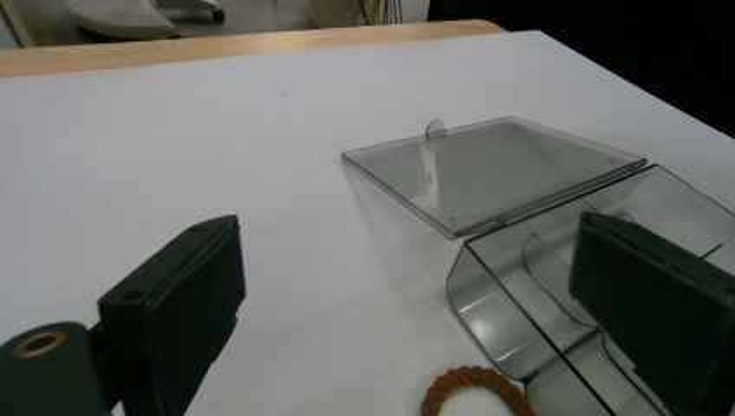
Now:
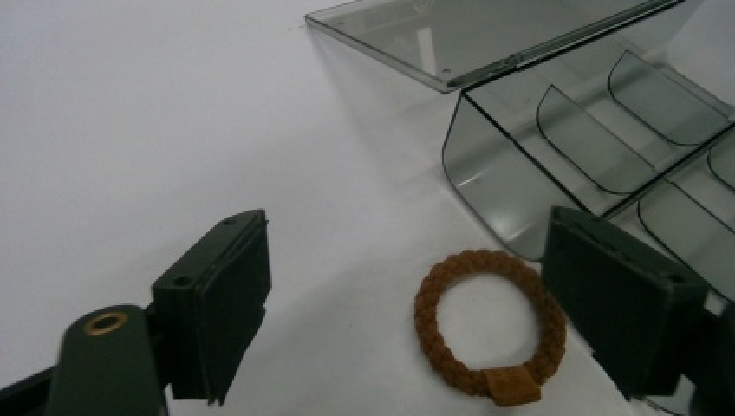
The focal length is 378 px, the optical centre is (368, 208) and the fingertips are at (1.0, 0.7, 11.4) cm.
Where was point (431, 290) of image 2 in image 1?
[435, 399]
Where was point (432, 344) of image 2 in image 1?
out of view
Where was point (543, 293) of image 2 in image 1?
[524, 410]
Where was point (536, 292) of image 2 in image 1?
[519, 407]
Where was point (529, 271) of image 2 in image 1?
[514, 389]
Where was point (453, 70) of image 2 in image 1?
[458, 219]
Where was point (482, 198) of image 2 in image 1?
[478, 322]
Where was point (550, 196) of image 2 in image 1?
[528, 331]
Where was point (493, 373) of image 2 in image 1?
out of view
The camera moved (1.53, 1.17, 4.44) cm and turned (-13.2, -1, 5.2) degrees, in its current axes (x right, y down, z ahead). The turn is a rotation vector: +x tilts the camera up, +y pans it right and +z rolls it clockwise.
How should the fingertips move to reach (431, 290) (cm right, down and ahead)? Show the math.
In image 1: (435, 399)
Lens distortion: small
Without the rotation = (435, 399) rotated by (13.2, 1, -5.2) degrees = (448, 294)
Parallax in x = 448 - 431 = 17 px
Pixels from centre = 448 - 368 = 80 px
Depth = (focal length · move right - pixels from centre · move ahead) / parallax = (378 · 1.53 - 80 · 4.44) / 17 = (578.34 - 355.2) / 17 = 223.14 / 17 = 13.1 cm
Right of the camera = (x - centre x) · depth / focal length = (431 - 368) · 13.1 / 378 = 2.2 cm
Down from the camera = (y - centre y) · depth / focal length = (290 - 208) · 13.1 / 378 = 2.8 cm
Offset = (right, down, depth) - fingertips = (2.2, 2.8, 13.1) - (1.0, 0.7, 11.4) = (1.2, 2.1, 1.7) cm
Between the fingers? no
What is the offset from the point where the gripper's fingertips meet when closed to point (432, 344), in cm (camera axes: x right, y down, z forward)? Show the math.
In image 1: out of view, so can't triangulate
Depth by eye ≈ 12.4 cm
Right of the camera = (x - centre x) · depth / focal length = (432 - 368) · 12.4 / 378 = 2.1 cm
Down from the camera = (y - centre y) · depth / focal length = (344 - 208) · 12.4 / 378 = 4.5 cm
Offset = (right, down, depth) - fingertips = (2.1, 4.5, 12.4) - (1.0, 0.7, 11.4) = (1.1, 3.8, 1.0) cm
Between the fingers? no
